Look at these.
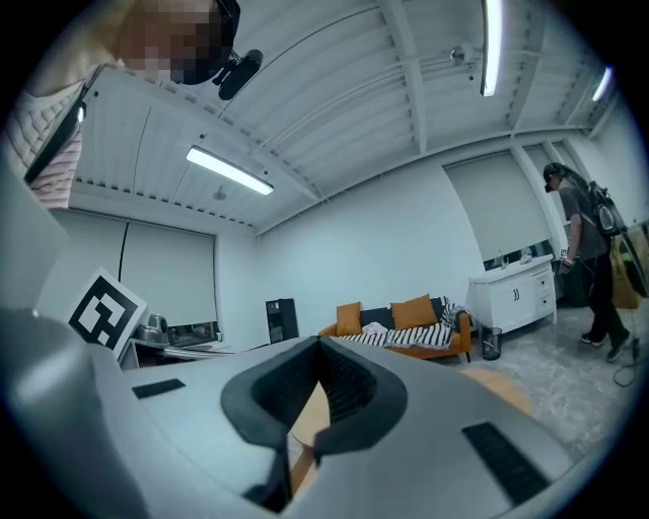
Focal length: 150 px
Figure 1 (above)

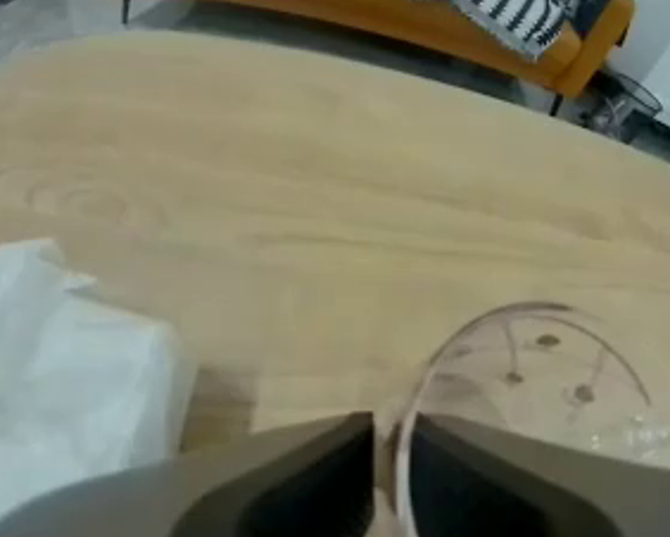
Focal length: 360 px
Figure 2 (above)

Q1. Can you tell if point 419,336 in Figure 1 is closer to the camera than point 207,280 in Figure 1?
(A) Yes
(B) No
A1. A

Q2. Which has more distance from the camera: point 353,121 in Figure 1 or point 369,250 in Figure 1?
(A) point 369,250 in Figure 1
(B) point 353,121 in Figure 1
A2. A

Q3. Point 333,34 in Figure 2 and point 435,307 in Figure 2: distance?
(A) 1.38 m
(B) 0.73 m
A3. A

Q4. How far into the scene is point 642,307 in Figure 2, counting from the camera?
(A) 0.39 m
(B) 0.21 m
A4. B

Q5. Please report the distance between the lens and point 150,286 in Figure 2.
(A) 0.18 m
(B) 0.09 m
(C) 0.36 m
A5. A

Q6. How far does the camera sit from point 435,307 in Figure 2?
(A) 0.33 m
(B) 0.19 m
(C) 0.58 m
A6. B

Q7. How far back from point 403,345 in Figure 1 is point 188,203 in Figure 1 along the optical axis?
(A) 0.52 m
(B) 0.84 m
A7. B

